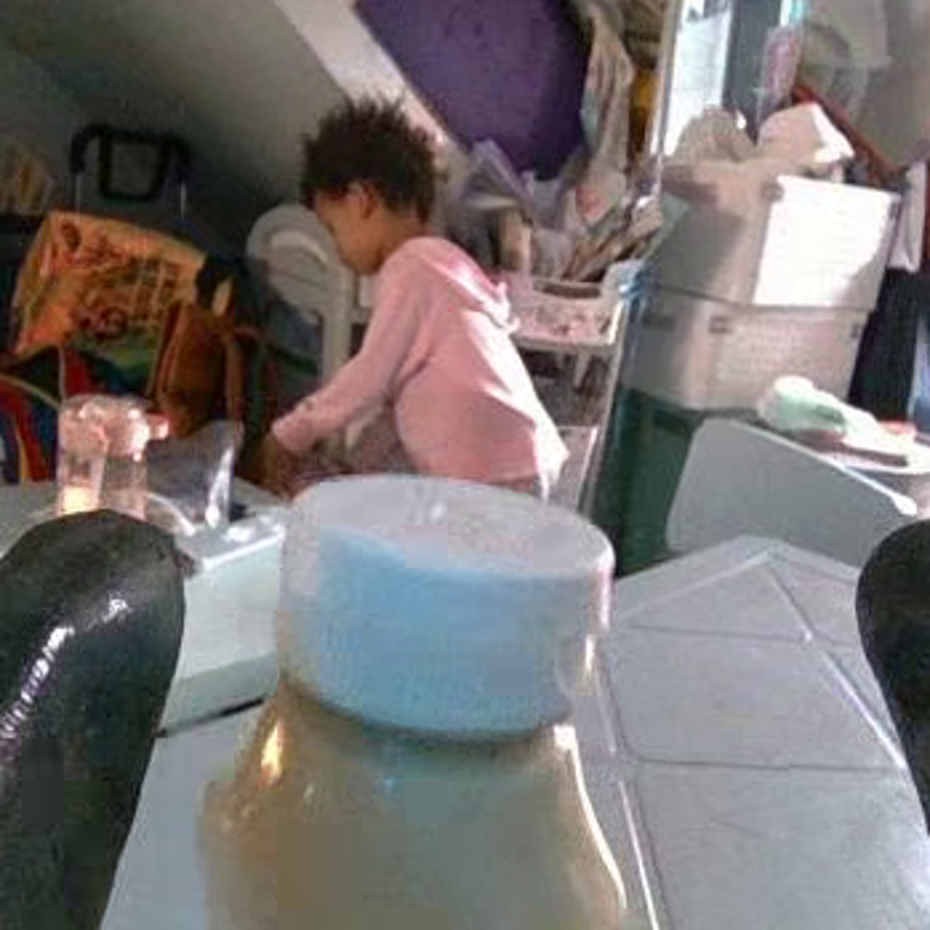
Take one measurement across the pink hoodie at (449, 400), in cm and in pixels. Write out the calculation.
Physical size ≈ 29.9 cm
Edges: (363, 342), (555, 471)
Size in the image = √((555 - 363)² + (471 - 342)²) = 231 px
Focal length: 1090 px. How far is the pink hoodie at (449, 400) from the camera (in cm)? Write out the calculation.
Depth = focal length × physical size / size in the image = 1090 × 29.9 / 231 = 141.1 cm
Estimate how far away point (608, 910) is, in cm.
11.1
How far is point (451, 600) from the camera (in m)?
0.09
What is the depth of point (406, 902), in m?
0.10
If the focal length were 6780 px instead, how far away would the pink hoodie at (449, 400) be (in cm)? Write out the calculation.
Depth = focal length × physical size / size in the image = 6780 × 29.9 / 231 = 877.6 cm
